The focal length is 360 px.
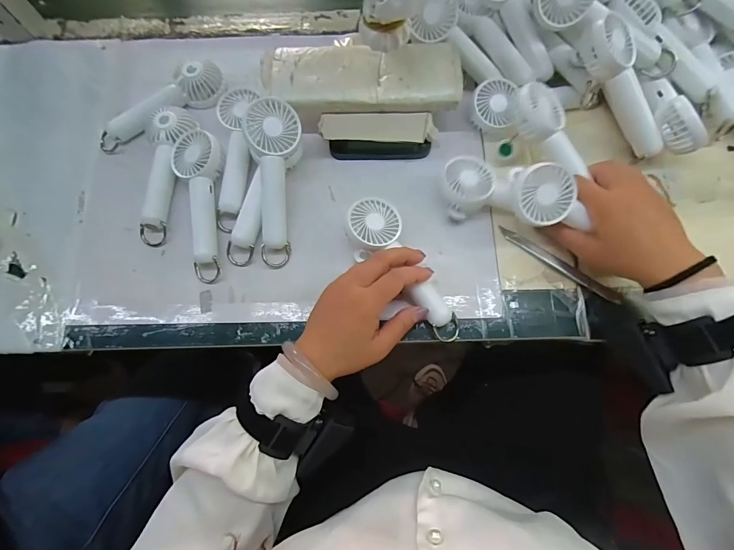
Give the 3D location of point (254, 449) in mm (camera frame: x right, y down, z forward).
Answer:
(-94, 146, 301)

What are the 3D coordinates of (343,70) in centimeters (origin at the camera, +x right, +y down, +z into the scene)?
(-2.5, -22.4, 39.5)

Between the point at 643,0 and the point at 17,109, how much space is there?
28.69 inches

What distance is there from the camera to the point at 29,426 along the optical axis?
2.171 ft

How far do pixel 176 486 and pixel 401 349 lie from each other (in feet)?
2.363

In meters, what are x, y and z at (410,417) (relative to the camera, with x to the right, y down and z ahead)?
(0.093, 0.306, 0.774)

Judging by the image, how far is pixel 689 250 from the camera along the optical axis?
304mm

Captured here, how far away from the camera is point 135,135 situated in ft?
1.422

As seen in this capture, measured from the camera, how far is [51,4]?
2.598ft

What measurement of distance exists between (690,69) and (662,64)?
2.6 cm

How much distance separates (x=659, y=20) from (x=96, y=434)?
2.835 ft

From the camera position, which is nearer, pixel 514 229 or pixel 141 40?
pixel 514 229

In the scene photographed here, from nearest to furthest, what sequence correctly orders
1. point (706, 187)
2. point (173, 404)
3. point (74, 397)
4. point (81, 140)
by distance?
point (706, 187) < point (81, 140) < point (173, 404) < point (74, 397)

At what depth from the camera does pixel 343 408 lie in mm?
343

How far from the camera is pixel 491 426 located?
0.540 m

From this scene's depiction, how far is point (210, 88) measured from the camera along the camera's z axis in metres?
0.433

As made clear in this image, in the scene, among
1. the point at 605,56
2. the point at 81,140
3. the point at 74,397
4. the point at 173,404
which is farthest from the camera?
the point at 74,397

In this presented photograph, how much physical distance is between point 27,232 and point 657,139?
26.89 inches

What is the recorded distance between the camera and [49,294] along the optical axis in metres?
0.381

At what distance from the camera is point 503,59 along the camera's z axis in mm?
416

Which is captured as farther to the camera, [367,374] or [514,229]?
[367,374]

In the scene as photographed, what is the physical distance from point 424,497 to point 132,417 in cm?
47.4

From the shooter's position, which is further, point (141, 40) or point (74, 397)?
point (74, 397)
